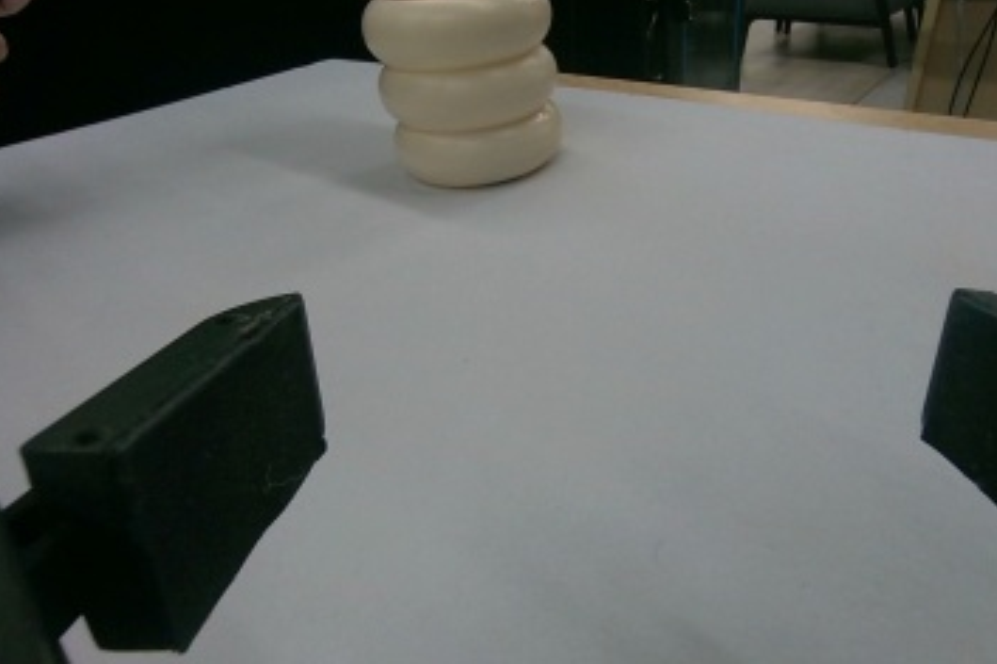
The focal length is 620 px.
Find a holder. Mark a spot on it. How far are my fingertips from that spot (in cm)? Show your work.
Where the fingertips would meet: pixel (626, 371), depth ≈ 11.2 cm
Holder: pixel (464, 94), depth ≈ 32.2 cm
Forward = object depth − fingertip depth = 32.2 − 11.2 = 21.0 cm
Right of the fingertips ≈ -6.8 cm
Down from the fingertips ≈ -13.0 cm
Distance = √(forward² + right² + down²) = √(21.0² + (-6.8)² + (-13.0)²) = 25.6 cm
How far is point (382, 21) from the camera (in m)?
0.314
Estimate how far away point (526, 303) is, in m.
0.255
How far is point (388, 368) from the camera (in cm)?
22.8
